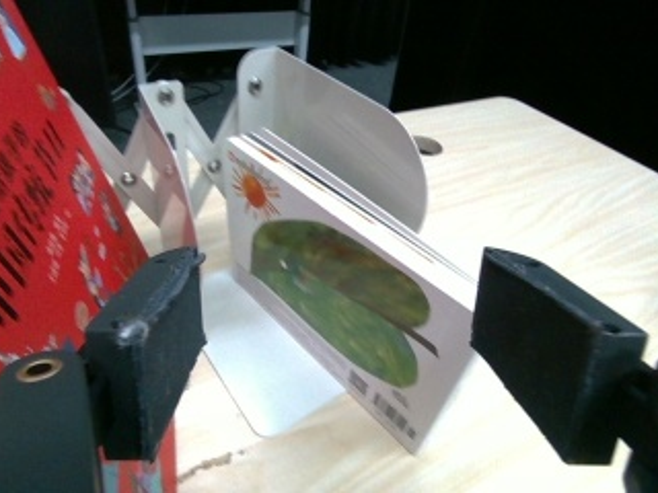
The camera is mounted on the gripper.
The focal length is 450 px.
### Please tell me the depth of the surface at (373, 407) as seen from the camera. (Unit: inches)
10.8 in

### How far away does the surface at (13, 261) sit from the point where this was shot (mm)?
131 mm

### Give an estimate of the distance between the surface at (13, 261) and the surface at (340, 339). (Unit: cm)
18.0 cm

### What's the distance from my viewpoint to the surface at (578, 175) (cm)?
54.8 cm

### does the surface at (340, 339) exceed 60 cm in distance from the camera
no

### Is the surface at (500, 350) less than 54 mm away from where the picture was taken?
no

